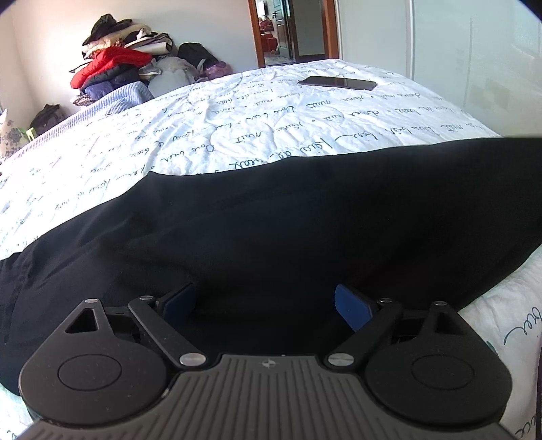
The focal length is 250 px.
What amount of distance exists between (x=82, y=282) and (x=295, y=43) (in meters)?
4.058

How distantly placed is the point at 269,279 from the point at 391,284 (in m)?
0.077

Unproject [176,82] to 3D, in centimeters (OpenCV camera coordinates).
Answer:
(-74.2, -115.8, 167.1)

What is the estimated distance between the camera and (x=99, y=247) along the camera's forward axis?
196 millimetres

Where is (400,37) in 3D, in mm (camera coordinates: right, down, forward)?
(528, -764, 689)

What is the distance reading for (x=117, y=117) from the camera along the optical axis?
1.852 ft

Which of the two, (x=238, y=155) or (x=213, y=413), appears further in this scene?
(x=238, y=155)

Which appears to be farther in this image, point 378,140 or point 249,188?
point 378,140

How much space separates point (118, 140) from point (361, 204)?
457mm

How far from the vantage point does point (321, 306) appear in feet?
0.456

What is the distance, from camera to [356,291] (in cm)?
11.8

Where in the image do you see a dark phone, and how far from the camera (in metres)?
(336, 83), 0.451 metres

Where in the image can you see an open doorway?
[292, 30]

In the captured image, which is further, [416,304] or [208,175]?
[208,175]

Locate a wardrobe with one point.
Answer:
(474, 50)

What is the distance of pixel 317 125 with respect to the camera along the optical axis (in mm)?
312

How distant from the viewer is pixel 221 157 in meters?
0.291

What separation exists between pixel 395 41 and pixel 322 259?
1092 mm

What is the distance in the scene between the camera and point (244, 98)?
1.452 feet

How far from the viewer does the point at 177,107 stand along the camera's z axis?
0.478m

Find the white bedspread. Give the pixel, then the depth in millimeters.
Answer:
[236, 128], 340 millimeters
